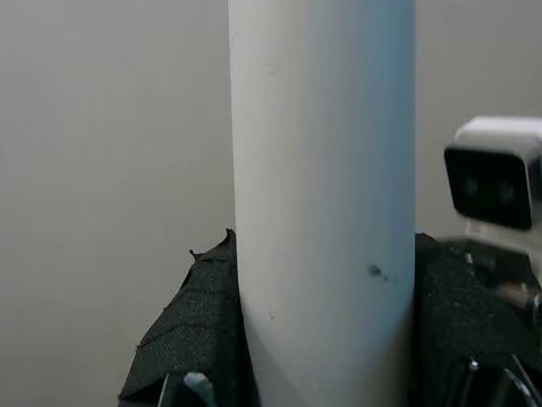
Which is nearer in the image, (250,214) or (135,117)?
(250,214)

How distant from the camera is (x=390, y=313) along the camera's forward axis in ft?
0.24

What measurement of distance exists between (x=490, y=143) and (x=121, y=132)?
0.30m

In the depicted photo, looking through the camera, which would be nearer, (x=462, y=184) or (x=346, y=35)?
(x=346, y=35)

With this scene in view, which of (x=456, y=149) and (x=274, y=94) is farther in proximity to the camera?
(x=456, y=149)

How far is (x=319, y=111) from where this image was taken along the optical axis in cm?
6.8

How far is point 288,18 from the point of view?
0.07 m

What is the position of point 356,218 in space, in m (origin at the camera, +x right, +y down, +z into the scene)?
(0.013, 0.002, 0.069)

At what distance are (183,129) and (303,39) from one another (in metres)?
0.34

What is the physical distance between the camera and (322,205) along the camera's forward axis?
0.226 ft

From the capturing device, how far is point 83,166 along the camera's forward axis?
0.40 m

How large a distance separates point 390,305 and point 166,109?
0.35m

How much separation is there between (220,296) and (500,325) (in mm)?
42

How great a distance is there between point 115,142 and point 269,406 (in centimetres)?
35.7

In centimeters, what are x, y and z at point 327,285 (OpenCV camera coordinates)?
(0.9, 1.2, 7.0)

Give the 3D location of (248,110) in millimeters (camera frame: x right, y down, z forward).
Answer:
(-3, -14, 72)

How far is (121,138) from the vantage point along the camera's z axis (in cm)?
39.5

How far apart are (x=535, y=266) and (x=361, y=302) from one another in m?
0.18

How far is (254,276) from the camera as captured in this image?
74mm

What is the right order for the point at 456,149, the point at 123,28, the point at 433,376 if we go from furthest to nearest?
the point at 123,28, the point at 456,149, the point at 433,376

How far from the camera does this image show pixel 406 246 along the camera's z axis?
0.243 ft

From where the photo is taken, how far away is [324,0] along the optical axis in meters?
0.07

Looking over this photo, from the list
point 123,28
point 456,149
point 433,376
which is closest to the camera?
point 433,376
